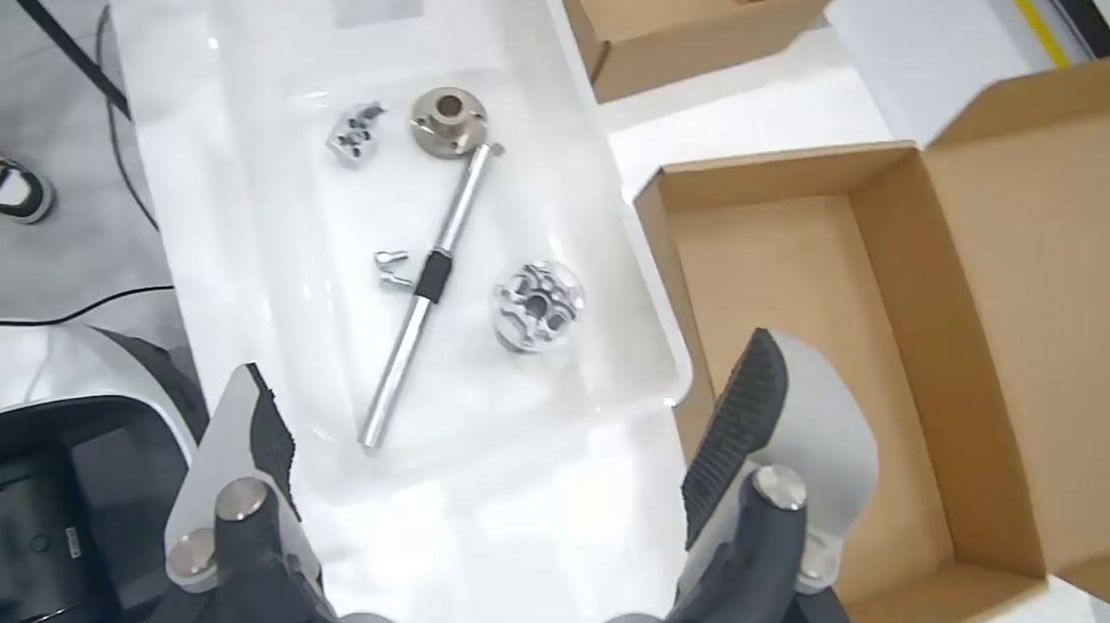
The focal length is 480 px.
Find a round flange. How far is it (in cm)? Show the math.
Location: (450, 120)
Edges: (410, 123), (486, 123)
Apparent span = 486 - 410 = 76 px
Physical span ~ 5.5 cm
Depth = focal length * physical span / apparent span = 480 * 5.5 / 76 = 34.7 cm
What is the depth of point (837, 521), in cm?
8.0
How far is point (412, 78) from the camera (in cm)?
35.5
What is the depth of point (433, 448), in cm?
30.7
